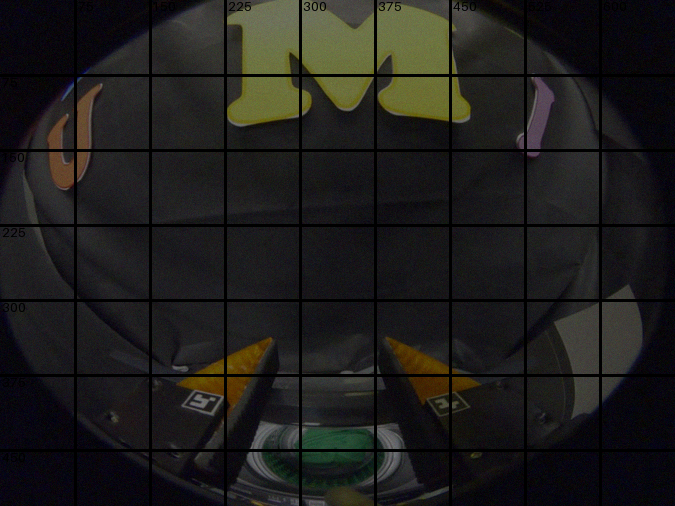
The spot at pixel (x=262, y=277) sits 47.4 centimetres from the camera.
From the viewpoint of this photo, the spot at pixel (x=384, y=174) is 33.9 centimetres away.
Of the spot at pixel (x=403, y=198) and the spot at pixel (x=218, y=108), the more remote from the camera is the spot at pixel (x=403, y=198).
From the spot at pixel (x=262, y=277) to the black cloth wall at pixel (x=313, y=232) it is 17.5 centimetres.
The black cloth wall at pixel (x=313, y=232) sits 40.5 centimetres from the camera.
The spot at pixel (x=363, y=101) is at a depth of 24.8 centimetres.
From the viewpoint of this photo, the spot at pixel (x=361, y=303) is 56.7 centimetres away.
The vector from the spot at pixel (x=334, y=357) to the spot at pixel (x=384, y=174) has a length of 65.3 centimetres.
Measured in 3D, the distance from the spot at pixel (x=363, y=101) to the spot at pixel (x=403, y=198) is 20.2 centimetres.
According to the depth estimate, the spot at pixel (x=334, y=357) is 68.5 centimetres from the camera.
